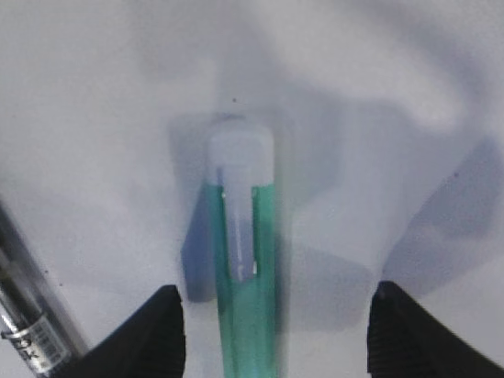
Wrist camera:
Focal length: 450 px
Query: If the arm picks up the black pen at x=18, y=304 and sets it down on the teal knife at x=246, y=331, is its sideways motion in the image leftward?
Result: no
Query: To correct an aim that landed on the teal knife at x=246, y=331 when the black pen at x=18, y=304 was the target, which way in the image should it move, right or left?
Result: left
